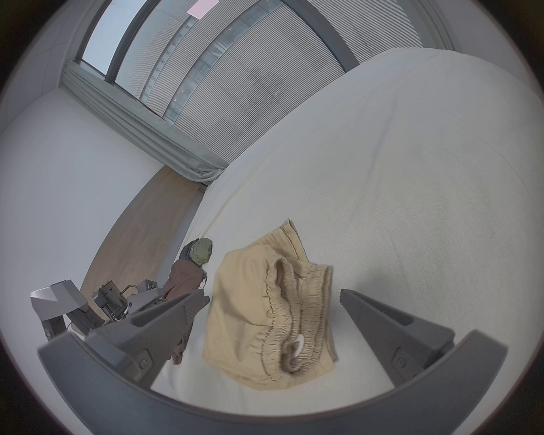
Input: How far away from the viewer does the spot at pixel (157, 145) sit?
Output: 97.9 cm.
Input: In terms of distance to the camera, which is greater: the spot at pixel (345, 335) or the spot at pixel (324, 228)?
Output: The spot at pixel (324, 228).
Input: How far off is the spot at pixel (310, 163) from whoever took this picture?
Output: 35.3 cm.
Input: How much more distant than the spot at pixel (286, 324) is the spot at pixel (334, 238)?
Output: 4.8 cm.
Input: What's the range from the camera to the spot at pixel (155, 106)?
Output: 88.2 cm.
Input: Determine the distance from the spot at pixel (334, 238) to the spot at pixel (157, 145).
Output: 146.0 cm.
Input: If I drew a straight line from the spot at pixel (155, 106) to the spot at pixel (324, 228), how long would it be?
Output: 163.3 cm.
